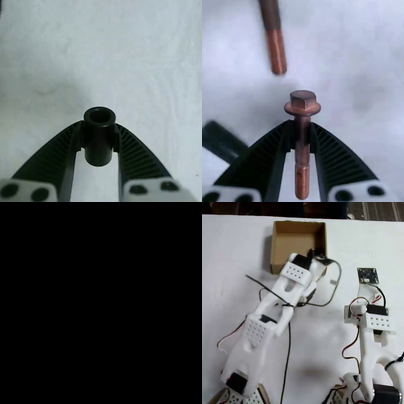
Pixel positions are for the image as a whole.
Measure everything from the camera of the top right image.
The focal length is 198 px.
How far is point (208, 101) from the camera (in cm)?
13.9
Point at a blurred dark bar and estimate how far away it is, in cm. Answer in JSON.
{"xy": [218, 141], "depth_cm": 13.4}
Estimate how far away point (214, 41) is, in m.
0.119
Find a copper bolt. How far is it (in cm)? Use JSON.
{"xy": [302, 106], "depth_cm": 11.6}
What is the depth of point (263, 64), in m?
0.125
